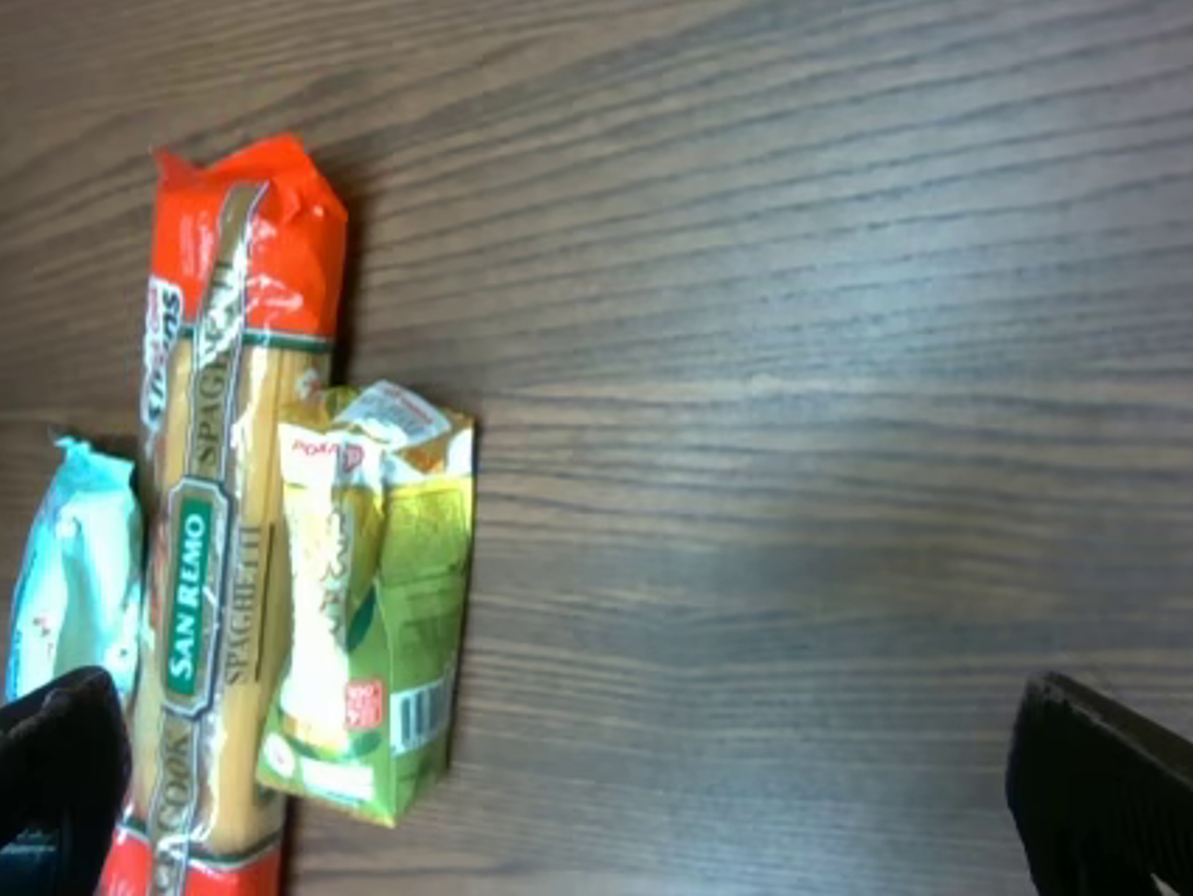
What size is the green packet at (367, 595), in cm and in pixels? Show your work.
Real span: about 13.7 cm
Edge pixels: (353, 813), (381, 382)
Span in the image = sqrt((381 - 353)^2 + (813 - 382)^2) = 432 px
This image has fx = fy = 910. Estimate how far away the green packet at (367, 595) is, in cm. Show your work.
Distance from the camera = focal length * real span / span in the image = 910 * 13.7 / 432 = 28.9 cm
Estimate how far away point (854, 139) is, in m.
0.276
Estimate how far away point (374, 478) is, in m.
0.284
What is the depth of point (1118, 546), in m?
0.253
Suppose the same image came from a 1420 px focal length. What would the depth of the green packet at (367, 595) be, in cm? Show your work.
Distance from the camera = focal length * real span / span in the image = 1420 * 13.7 / 432 = 45.0 cm
